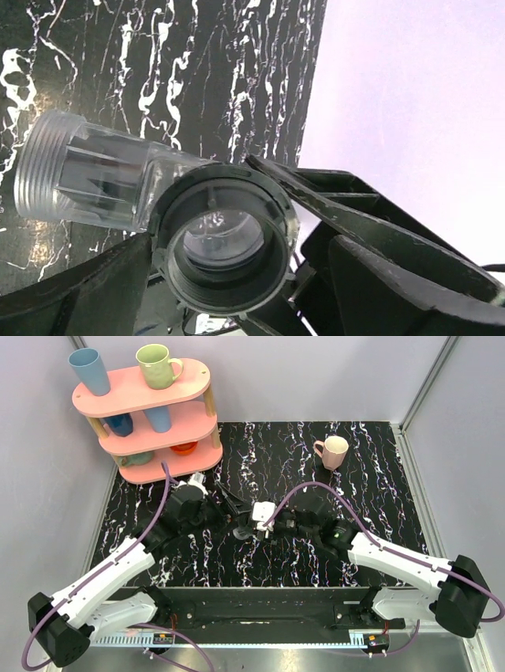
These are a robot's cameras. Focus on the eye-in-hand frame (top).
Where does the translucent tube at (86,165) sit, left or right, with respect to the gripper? Looks like left.
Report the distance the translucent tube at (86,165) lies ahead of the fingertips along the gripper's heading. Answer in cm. 3.4 centimetres more.
